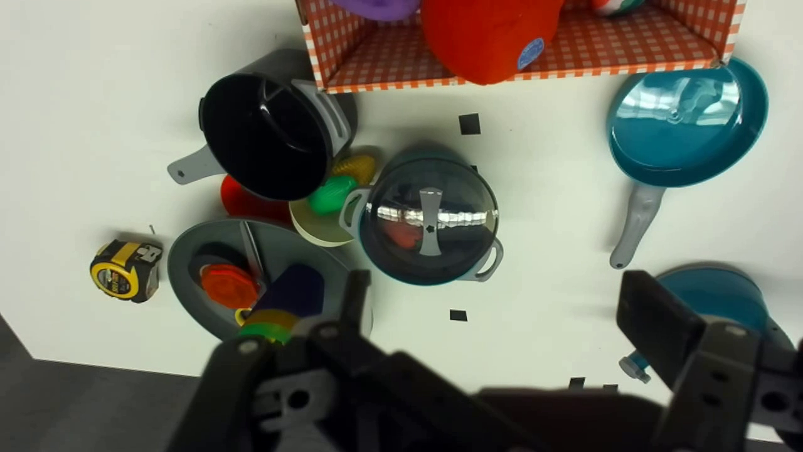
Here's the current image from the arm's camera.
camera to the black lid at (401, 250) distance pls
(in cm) 41.8 cm.
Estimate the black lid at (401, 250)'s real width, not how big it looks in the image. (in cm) 11.6 cm.
